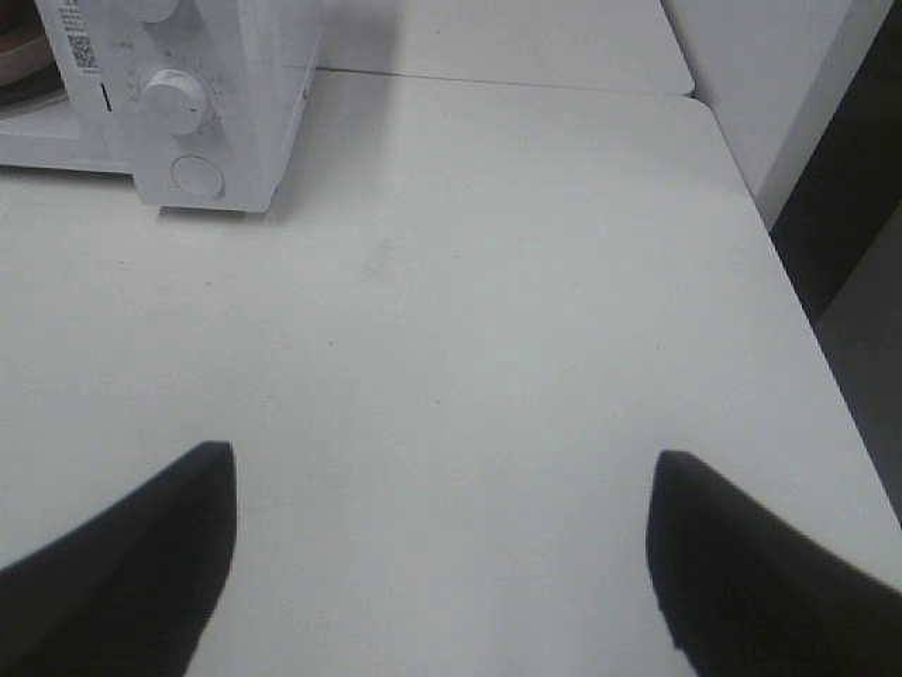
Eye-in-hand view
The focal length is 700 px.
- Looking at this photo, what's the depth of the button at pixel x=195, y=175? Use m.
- Approximately 0.496 metres
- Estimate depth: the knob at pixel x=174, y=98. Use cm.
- Approximately 43.8 centimetres
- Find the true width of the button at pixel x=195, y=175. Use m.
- Approximately 0.035 metres
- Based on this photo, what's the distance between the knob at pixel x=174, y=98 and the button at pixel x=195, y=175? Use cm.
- Approximately 6.9 centimetres
